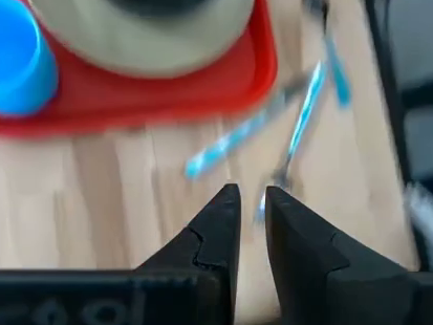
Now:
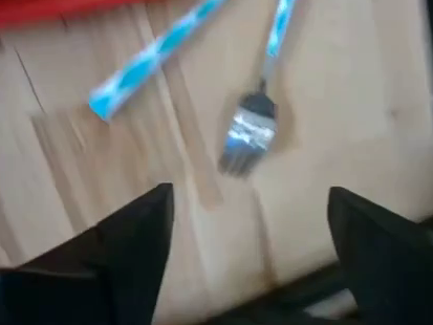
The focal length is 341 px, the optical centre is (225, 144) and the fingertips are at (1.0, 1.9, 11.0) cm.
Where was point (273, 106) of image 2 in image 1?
[290, 181]
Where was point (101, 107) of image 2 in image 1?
[191, 172]
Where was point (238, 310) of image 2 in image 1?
out of view
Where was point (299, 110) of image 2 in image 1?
[307, 188]
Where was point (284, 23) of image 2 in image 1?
[300, 135]
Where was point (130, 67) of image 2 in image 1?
[210, 151]
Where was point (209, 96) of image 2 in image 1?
[251, 175]
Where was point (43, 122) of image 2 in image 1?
[157, 178]
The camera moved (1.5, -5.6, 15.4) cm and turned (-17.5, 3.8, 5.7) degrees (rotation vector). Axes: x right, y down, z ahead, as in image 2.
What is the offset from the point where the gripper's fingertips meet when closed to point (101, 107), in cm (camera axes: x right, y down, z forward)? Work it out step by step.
Match in image 1: (191, 172)
Lens distortion: small
With the camera's turn undone = (191, 172) rotated by (17.5, -3.8, -5.7) degrees = (165, 71)
Shift in x = 165 - 101 = 64 px
Pixels from centre = 165 - 225 = -60 px
Depth = (focal length * move right - pixels from centre * move ahead) / shift = (341 * 1.5 - (-60) * 15.4) / 64 = (511.5 - (-924)) / 64 = 1435.5 / 64 = 22.4 cm
Right of the camera = (x - centre x) * depth / focal length = (101 - 225) * 22.4 / 341 = -8.1 cm
Down from the camera = (y - centre y) * depth / focal length = (107 - 144) * 22.4 / 341 = -2.4 cm
Offset = (right, down, depth) - fingertips = (-8.1, -2.4, 22.4) - (1.0, 1.9, 11.0) = (-9.1, -4.3, 11.4) cm
Is that point where the fingertips would close? no
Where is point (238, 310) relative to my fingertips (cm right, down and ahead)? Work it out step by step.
Match in image 1: out of view, so can't triangulate
Depth by eye ~ 27.4 cm
Right of the camera ~ 1.0 cm
Down from the camera ~ 13.5 cm
Offset = (right, down, depth) - fingertips = (1.0, 13.5, 27.4) - (1.0, 1.9, 11.0) = (0.0, 11.6, 16.4) cm
Is that point where the fingertips would close? no
